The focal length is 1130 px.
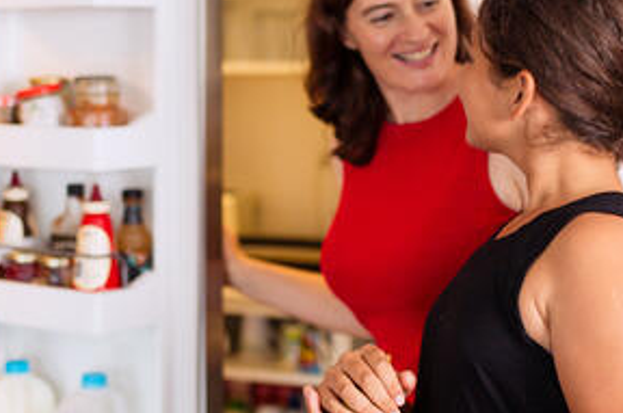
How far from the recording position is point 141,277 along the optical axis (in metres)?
1.99

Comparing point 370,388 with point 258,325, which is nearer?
point 370,388

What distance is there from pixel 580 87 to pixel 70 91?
3.56 ft

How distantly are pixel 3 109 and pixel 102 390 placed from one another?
54 centimetres

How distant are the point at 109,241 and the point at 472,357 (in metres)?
0.85

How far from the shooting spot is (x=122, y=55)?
209 cm

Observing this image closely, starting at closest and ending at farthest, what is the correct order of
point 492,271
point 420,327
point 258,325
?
point 492,271 < point 420,327 < point 258,325

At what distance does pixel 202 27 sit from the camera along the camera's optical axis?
1.98 m

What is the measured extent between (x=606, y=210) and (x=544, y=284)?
0.10m

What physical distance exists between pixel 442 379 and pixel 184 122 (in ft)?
2.74

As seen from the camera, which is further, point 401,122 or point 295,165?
point 295,165

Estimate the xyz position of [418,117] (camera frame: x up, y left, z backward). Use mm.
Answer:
(152, -182, -1953)

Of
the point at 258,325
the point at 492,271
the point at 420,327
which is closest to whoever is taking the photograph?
the point at 492,271

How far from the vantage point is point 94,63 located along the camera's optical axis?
6.94 ft

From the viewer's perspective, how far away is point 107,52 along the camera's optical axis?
6.90 feet

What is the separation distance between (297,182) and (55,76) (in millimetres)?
1545

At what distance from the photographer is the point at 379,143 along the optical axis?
1.99 m

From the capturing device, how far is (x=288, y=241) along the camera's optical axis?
3.42 meters

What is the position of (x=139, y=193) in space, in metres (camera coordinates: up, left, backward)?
(0.02, 0.31, -2.01)

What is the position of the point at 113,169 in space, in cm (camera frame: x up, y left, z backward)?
(6, 34, -191)

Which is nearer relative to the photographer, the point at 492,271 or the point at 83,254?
the point at 492,271

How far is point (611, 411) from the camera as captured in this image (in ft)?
3.81

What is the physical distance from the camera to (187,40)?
199cm
